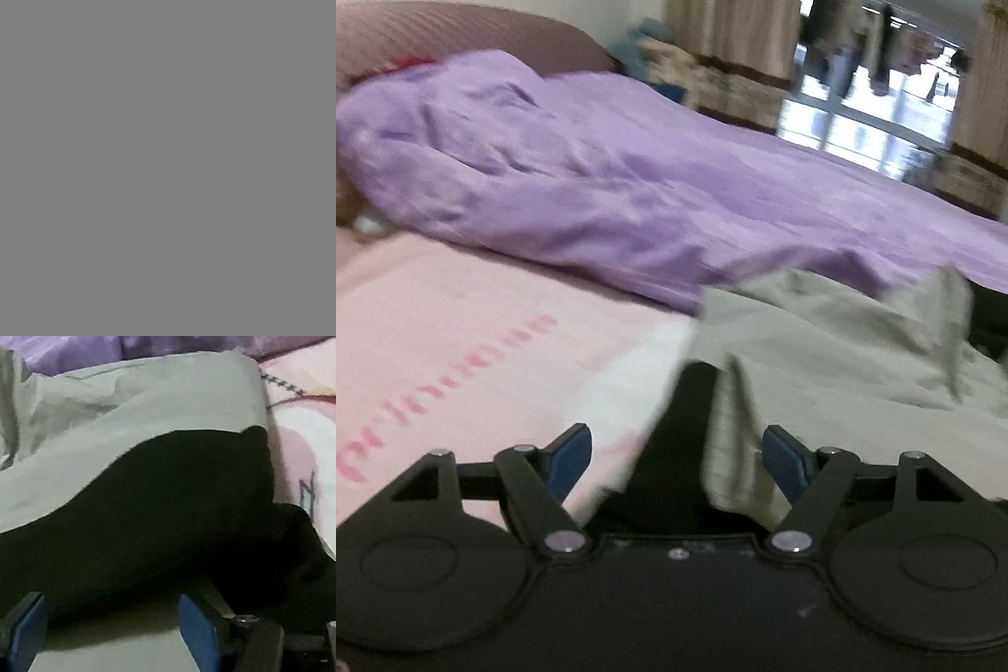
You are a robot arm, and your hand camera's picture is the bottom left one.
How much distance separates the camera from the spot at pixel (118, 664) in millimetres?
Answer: 192 millimetres
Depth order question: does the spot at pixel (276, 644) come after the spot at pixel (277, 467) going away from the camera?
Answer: nope
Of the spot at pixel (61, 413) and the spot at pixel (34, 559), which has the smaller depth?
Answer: the spot at pixel (34, 559)
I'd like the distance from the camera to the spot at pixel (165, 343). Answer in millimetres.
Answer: 369 millimetres
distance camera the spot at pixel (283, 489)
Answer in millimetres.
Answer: 247 millimetres
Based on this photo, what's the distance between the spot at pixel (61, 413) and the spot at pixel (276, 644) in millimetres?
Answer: 311 millimetres
